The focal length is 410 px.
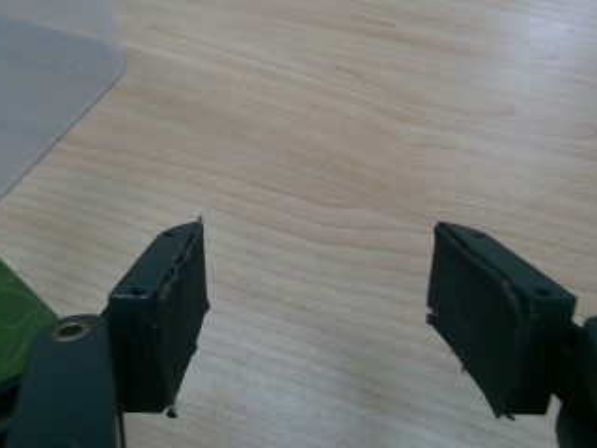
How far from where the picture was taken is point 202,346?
0.134 meters

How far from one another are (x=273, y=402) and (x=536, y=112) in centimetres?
19.6

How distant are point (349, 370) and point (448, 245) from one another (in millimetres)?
61

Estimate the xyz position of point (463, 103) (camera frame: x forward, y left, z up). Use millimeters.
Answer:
(217, -87, 64)

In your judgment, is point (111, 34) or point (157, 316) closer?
point (157, 316)

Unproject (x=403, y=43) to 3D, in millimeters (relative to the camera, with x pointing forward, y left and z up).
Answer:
(248, -64, 109)

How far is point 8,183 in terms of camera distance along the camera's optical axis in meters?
0.165

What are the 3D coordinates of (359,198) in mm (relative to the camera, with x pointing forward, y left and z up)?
(175, -26, 11)

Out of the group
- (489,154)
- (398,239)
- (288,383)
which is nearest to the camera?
(288,383)

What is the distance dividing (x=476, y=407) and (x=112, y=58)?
22.2 cm

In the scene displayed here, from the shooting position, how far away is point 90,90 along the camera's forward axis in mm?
195

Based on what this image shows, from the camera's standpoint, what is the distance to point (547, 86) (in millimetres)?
230

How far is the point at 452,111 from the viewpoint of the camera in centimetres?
21.3

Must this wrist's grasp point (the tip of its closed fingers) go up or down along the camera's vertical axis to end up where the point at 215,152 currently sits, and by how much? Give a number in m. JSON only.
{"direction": "up", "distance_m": 0.040}

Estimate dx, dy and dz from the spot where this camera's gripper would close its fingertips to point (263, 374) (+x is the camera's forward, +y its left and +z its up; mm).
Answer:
(18, 16, -42)

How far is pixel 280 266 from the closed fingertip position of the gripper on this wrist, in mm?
44

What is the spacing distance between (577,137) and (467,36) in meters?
0.095

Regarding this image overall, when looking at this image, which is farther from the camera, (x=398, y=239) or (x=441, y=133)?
(x=441, y=133)

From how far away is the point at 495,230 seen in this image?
0.170m

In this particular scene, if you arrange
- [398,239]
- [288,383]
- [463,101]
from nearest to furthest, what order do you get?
[288,383] < [398,239] < [463,101]

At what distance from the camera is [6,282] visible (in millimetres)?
102

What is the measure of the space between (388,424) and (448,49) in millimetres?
216

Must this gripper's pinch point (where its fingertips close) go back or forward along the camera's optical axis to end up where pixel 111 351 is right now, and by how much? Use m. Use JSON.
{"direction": "back", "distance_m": 0.053}

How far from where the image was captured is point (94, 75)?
0.195 m

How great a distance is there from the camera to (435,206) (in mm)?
175

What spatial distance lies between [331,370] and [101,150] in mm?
139

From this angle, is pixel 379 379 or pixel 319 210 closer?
pixel 379 379
